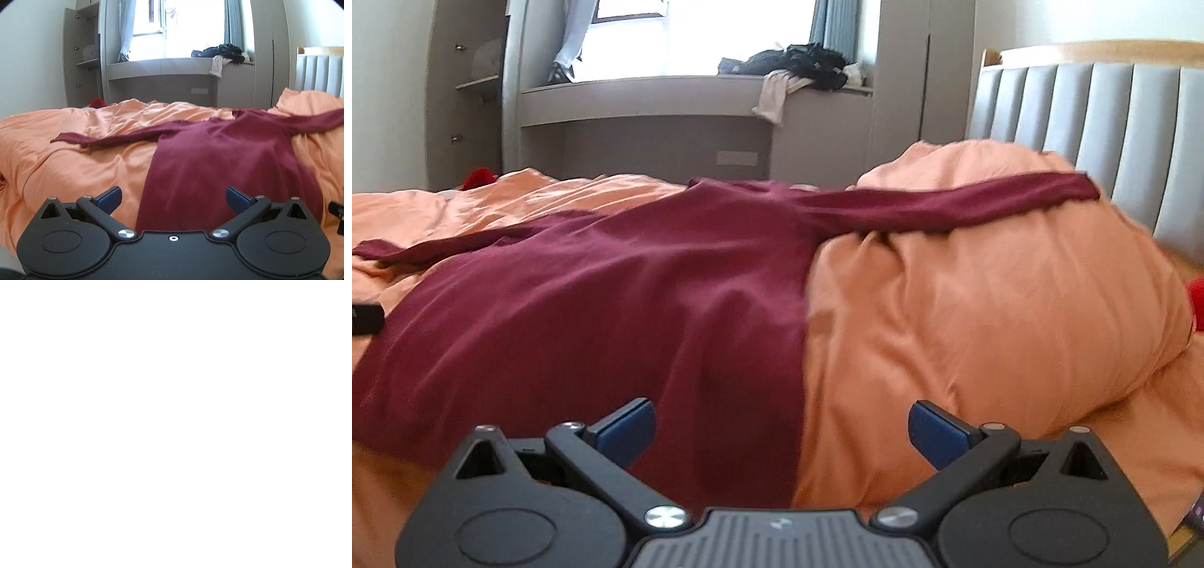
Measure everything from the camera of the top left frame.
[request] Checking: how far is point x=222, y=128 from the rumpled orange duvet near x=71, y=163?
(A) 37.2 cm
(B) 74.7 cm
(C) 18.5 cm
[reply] A
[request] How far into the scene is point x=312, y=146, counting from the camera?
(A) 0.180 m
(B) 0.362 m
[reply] B
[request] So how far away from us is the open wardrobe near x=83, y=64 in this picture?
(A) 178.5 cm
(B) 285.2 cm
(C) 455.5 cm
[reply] A
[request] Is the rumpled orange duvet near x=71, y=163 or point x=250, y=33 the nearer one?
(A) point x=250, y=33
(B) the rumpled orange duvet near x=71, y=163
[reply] B
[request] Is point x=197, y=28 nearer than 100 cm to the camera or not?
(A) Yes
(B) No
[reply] B
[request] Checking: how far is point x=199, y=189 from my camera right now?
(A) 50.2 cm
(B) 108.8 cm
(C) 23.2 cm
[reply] C
